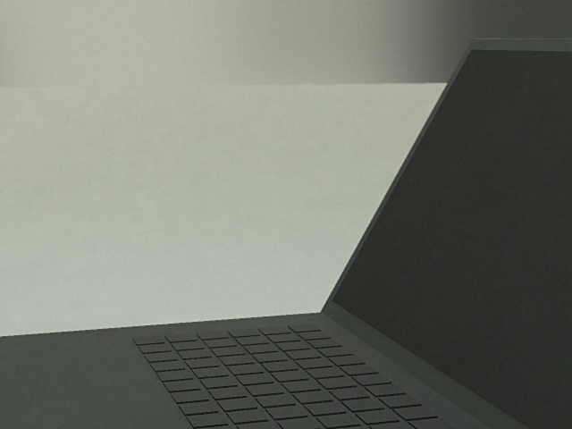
<question>Quick one: depth of point (508, 79)? Round it. Tell me briefly.</question>
<answer>I'd say 69 centimeters.</answer>
<question>Quick one: depth of point (266, 190)? Round it. Tell me briefly.</question>
<answer>I'd say 145 centimeters.</answer>
<question>Quick one: depth of point (26, 371)? Round it. Tell me briefly.</question>
<answer>I'd say 63 centimeters.</answer>
<question>Quick one: depth of point (369, 205)? Round it. Tell me briefly.</question>
<answer>I'd say 132 centimeters.</answer>
<question>Quick one: depth of point (325, 315)? Round it. Tell me briefly.</question>
<answer>I'd say 75 centimeters.</answer>
<question>Quick one: depth of point (535, 268)? Round it. Tell me briefly.</question>
<answer>I'd say 56 centimeters.</answer>
<question>What's the z-distance of point (42, 325) from the camera? Round it. Tell me briefly.</question>
<answer>78 centimeters from the camera.</answer>
<question>How far are point (325, 315) and point (369, 205) from each other? Round it. Tell me briefly.</question>
<answer>Around 59 centimeters, point to point.</answer>
